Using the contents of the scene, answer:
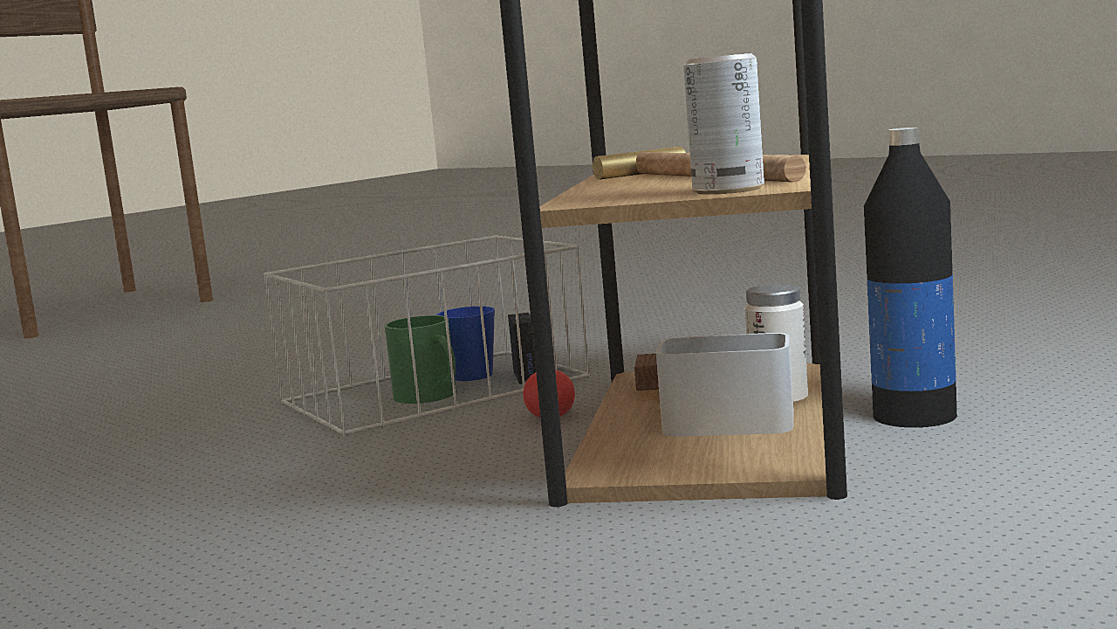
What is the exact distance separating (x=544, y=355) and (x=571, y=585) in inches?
9.27

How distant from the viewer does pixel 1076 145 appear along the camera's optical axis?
418.1 centimetres

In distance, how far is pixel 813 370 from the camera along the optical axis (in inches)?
58.53

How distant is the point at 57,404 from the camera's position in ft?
5.77

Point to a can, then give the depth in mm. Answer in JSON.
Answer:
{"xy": [723, 124], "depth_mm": 1074}

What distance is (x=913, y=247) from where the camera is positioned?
123.7 centimetres

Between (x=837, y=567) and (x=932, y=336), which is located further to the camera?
(x=932, y=336)

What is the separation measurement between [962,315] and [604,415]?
692 mm

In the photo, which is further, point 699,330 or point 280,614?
point 699,330

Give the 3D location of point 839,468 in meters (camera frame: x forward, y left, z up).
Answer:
(1.081, -0.253, -0.138)

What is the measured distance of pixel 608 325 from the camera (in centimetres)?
155.6

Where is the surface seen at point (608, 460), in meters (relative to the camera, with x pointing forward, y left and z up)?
(1.209, -0.050, -0.147)

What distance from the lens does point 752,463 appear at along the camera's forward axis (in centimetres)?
116.0

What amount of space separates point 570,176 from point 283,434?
383.1cm

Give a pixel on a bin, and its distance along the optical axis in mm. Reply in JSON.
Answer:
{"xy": [725, 384], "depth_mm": 1247}

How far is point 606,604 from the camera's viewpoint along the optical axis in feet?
2.99

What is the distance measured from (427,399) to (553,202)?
491mm

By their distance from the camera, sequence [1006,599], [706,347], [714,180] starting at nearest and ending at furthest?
[1006,599], [714,180], [706,347]

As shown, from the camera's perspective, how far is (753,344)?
1.31 meters
